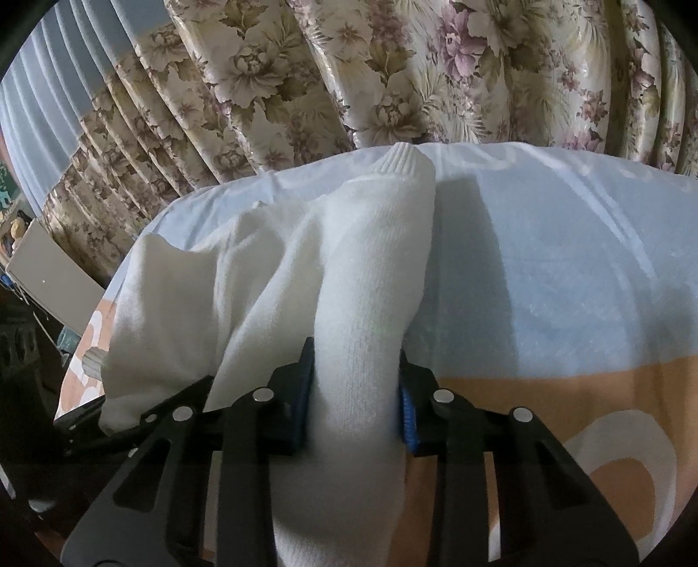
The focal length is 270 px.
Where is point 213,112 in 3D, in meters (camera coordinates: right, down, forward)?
(-0.329, -0.404, 0.502)

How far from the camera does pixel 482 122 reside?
332mm

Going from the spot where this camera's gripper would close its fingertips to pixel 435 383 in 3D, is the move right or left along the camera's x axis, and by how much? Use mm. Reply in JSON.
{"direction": "right", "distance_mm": 29}

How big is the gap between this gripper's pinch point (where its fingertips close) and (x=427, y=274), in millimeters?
77

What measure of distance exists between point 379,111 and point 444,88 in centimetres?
13.7

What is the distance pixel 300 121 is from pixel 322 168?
308mm

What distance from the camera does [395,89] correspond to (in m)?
0.416

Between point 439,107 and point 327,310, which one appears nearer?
point 327,310

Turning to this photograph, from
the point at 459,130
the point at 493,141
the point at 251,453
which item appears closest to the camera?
the point at 251,453

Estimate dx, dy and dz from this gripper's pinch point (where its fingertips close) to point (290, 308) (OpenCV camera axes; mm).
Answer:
(-31, -21, 5)

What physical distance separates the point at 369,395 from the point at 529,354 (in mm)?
95

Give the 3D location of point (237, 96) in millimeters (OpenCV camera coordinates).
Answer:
(-211, -345, 391)

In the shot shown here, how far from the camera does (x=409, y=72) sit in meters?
0.389

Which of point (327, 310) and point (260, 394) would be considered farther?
point (327, 310)

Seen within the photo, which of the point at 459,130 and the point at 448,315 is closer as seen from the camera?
the point at 448,315

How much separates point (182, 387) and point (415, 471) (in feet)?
0.433

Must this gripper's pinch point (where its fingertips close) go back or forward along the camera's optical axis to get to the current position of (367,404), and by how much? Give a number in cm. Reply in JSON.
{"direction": "back", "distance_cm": 4.6}

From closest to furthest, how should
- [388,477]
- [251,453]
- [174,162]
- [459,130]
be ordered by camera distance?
[251,453] < [388,477] < [459,130] < [174,162]

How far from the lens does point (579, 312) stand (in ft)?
0.374

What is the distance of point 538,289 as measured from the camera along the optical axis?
5.36 inches

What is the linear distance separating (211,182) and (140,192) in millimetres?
358

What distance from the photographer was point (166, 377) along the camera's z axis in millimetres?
117

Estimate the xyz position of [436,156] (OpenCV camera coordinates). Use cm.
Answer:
(9.0, -12.6, 24.8)

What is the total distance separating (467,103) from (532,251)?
307 millimetres

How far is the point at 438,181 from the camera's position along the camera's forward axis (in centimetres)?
22.3

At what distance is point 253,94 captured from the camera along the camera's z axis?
407 mm

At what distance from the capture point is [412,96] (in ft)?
1.419
